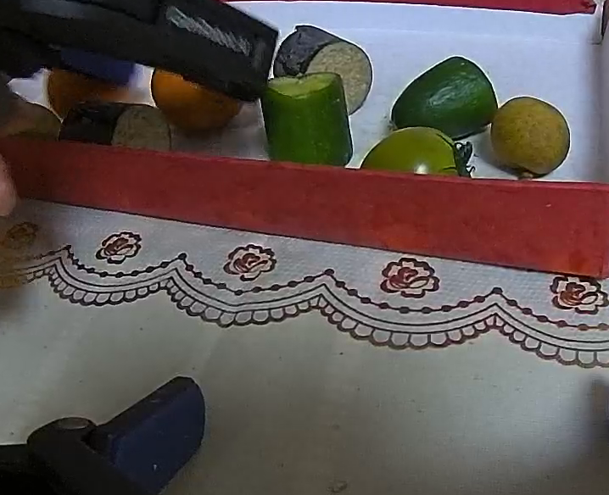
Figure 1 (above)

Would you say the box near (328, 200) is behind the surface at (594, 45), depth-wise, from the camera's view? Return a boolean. False
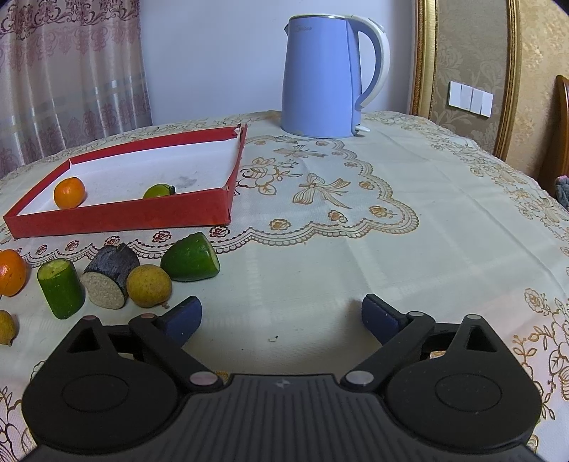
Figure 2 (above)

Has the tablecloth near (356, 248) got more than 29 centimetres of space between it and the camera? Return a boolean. False
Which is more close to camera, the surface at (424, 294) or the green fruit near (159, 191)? surface at (424, 294)
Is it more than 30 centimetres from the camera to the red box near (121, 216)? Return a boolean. False
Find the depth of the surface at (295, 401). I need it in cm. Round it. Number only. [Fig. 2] 5
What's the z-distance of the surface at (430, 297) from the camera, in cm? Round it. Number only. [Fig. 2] 15
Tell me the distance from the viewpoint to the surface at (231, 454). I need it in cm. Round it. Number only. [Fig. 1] 15
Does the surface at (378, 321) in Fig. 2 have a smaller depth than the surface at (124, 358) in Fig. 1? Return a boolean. True
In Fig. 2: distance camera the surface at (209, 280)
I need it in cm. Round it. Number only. 17
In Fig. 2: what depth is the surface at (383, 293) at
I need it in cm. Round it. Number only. 16
